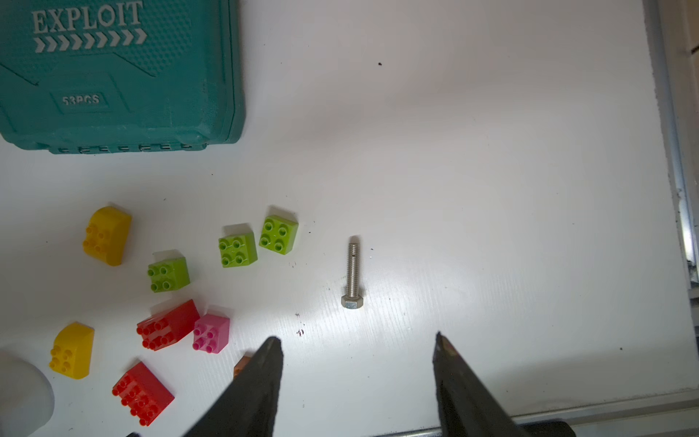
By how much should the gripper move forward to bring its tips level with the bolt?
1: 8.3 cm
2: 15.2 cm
2: 15.2 cm
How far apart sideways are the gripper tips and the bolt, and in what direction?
Left: 0.5 cm.
